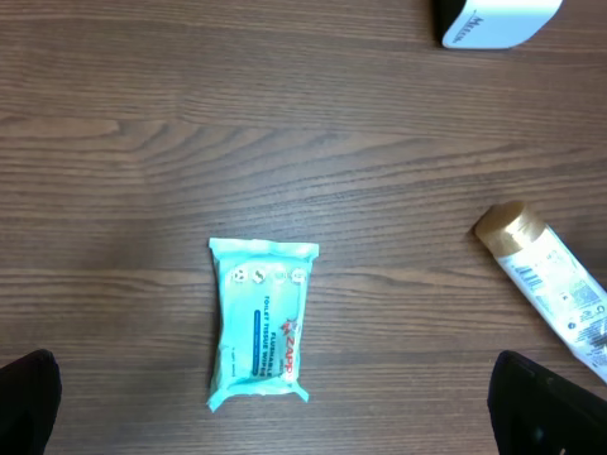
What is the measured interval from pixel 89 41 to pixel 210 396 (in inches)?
11.99

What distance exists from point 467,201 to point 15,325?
39.5 cm

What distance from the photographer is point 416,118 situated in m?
0.388

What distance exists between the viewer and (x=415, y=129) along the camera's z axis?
15.21 inches

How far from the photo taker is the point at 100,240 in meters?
0.314

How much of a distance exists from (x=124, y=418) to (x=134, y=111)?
247 millimetres

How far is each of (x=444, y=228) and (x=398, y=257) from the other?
52 millimetres

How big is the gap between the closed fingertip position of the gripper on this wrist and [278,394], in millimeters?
263

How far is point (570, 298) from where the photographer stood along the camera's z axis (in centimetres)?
34.2

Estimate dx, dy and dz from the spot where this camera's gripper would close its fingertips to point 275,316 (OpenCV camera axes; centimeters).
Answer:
(-1.3, 3.5, 22.3)

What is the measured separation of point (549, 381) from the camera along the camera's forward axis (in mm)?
80

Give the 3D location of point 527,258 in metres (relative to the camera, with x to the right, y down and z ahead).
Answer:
(0.178, 0.025, 0.341)

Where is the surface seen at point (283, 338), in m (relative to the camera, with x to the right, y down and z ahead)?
(-0.015, 0.084, 0.312)

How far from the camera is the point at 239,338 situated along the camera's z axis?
311 mm

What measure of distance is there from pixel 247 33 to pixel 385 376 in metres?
0.322

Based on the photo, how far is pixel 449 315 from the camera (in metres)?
0.377

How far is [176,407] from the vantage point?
31.6 centimetres

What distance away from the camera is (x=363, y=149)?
373 millimetres

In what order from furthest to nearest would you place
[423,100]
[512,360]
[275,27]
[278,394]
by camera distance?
[423,100]
[275,27]
[278,394]
[512,360]

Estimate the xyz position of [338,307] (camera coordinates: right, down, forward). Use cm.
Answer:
(2.9, 6.8, 35.4)

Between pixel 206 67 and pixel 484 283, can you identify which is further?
pixel 484 283

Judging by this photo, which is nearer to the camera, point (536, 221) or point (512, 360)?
point (512, 360)

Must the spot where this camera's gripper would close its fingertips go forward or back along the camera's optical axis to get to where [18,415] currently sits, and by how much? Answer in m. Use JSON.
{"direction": "back", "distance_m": 0.022}

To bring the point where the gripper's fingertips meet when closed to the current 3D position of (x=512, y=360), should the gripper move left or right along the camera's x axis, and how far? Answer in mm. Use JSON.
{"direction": "right", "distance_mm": 53}

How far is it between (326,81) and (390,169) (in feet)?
0.320

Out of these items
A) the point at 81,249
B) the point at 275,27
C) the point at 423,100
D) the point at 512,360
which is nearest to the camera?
the point at 512,360

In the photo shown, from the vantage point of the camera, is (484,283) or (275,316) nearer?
(275,316)
